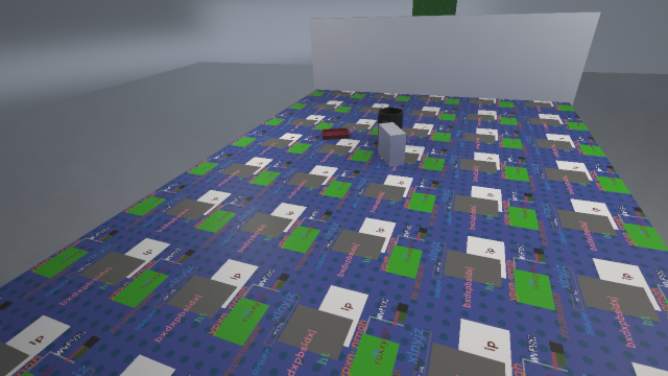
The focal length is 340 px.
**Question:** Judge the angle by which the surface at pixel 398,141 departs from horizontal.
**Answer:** 90°

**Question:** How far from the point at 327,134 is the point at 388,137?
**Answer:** 0.297 m

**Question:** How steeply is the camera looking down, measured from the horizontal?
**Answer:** 30°

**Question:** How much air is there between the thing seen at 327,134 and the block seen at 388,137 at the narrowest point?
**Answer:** 0.149 m

